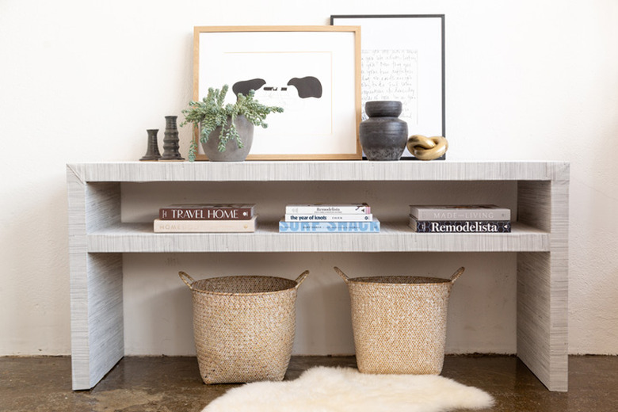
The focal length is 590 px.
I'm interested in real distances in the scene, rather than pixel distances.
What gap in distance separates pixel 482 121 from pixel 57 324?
1.96 m

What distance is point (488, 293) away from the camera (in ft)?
8.00

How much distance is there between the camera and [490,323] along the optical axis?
8.00 feet

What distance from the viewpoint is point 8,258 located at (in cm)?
245

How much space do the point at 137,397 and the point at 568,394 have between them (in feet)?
4.77

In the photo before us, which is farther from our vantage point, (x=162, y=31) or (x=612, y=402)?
(x=162, y=31)

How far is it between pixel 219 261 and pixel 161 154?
50 cm

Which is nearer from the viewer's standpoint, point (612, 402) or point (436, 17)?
point (612, 402)

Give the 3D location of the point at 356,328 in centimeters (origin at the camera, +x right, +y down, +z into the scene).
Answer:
(18, 45, 217)

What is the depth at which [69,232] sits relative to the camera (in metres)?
2.02

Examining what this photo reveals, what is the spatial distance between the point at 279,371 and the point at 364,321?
36 cm

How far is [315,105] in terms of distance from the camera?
2350 mm

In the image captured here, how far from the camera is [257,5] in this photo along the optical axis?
237cm

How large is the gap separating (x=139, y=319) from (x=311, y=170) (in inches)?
40.7

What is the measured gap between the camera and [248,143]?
6.98ft

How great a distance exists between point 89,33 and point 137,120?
1.32 feet

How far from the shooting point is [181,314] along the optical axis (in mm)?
2451

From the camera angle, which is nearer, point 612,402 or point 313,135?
point 612,402

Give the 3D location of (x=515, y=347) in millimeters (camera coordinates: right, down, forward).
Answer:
(862, 591, 2443)

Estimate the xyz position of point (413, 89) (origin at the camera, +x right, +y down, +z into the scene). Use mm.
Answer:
(418, -466, 2350)

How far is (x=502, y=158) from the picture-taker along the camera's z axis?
7.86 ft
